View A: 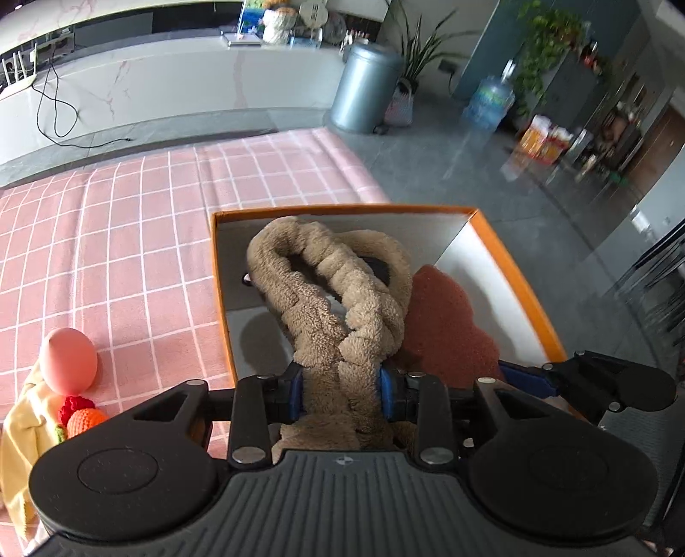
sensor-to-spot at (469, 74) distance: 69.9 inches
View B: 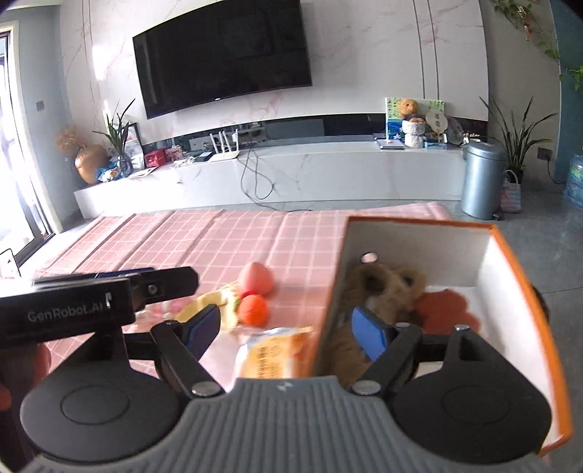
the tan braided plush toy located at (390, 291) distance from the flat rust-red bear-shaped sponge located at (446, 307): 3.2 inches
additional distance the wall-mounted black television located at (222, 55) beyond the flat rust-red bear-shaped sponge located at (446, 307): 42.1 inches
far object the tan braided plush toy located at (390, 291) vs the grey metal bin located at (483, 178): the grey metal bin
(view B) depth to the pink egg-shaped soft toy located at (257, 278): 15.8 inches
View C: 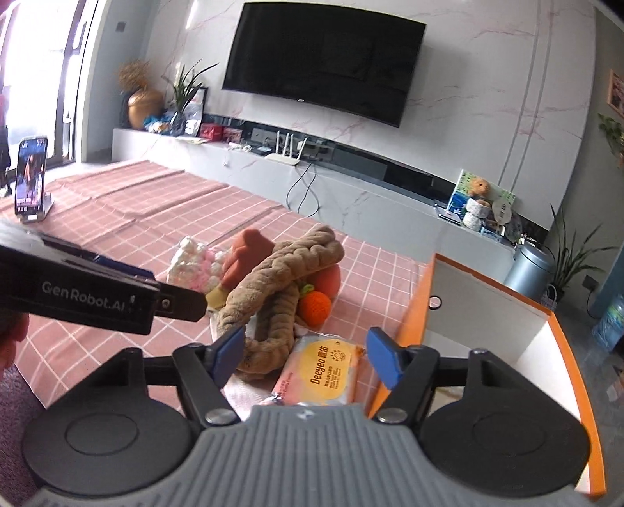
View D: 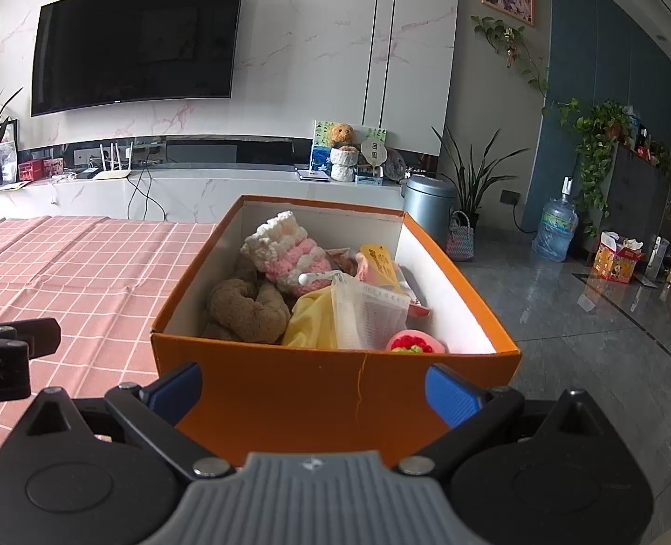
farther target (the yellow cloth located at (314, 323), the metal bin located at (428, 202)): the metal bin
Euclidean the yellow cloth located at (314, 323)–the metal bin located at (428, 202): 55.0 inches
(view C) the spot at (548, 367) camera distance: 10.3 inches
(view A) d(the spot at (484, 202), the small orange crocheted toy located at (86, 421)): 59.8 inches
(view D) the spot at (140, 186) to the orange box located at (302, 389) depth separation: 50.6 inches
